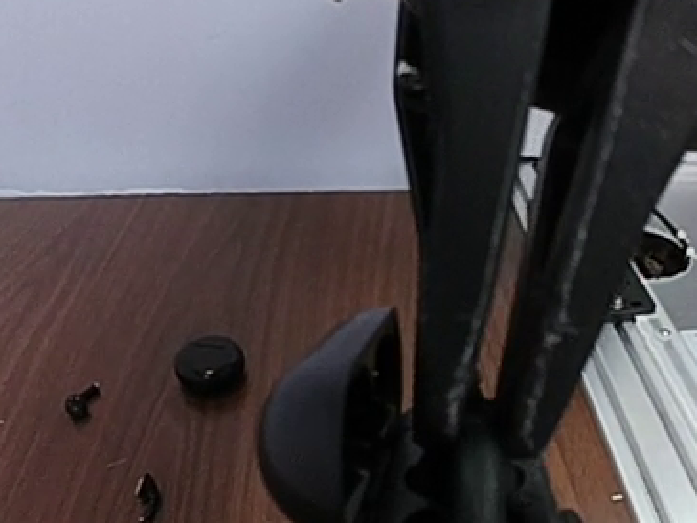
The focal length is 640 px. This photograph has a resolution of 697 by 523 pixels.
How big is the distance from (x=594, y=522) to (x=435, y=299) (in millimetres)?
313

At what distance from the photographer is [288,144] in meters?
0.73

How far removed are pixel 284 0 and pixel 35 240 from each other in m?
0.36

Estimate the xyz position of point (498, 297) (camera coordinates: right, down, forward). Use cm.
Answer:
(12.1, 3.0, 50.9)

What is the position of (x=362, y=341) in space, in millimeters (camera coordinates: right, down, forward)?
(2, 11, 91)

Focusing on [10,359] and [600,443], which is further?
[10,359]

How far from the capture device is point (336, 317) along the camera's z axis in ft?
1.66

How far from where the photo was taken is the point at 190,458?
38.5 cm

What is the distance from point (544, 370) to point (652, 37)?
0.136 feet

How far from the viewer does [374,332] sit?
0.10 metres

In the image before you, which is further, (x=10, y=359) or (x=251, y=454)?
(x=10, y=359)

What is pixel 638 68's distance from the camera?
2.63 inches

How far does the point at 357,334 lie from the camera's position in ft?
0.31

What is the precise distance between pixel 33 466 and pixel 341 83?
497mm

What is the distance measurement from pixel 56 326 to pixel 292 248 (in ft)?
0.74

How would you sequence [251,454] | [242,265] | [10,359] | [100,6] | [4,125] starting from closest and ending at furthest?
[251,454]
[10,359]
[242,265]
[100,6]
[4,125]

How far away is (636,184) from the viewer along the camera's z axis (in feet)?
0.22

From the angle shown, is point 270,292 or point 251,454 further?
point 270,292

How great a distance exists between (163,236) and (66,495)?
1.032 ft

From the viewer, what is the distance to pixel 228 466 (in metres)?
0.38

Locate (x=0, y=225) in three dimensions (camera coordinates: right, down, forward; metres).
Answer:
(-0.395, -0.033, 0.662)

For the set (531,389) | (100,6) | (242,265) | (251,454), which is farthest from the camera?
(100,6)

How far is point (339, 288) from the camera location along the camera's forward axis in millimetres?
539
